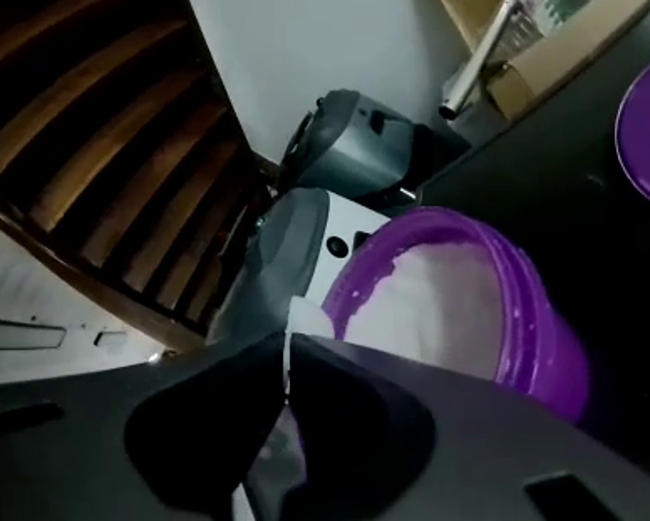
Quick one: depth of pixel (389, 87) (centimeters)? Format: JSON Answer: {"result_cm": 107.2}
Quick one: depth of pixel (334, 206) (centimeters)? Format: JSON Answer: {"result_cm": 61.1}
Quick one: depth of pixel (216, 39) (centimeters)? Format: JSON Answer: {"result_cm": 92.6}
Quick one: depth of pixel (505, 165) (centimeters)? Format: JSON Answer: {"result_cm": 30.3}
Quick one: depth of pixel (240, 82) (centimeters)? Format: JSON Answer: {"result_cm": 116.4}
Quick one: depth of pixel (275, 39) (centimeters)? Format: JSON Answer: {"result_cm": 92.1}
